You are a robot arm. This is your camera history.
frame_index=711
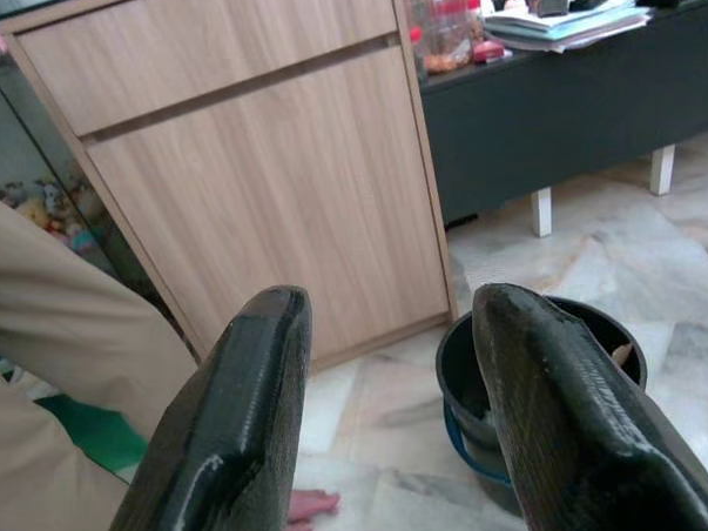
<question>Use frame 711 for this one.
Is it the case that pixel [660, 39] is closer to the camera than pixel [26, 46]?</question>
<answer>No.</answer>
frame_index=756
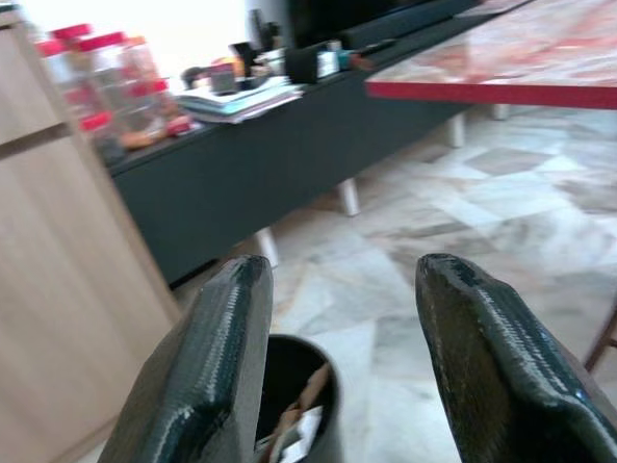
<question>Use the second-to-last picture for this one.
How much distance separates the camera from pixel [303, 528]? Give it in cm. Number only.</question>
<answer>82.6</answer>
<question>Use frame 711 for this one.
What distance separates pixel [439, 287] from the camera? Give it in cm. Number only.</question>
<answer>106.5</answer>
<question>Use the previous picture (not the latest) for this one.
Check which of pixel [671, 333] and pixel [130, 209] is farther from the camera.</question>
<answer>pixel [671, 333]</answer>
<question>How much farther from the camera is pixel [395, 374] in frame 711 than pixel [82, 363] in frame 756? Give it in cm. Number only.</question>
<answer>20.4</answer>
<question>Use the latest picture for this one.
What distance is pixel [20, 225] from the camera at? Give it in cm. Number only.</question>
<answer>74.6</answer>
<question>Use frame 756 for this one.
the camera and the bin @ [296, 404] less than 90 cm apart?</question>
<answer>Yes.</answer>
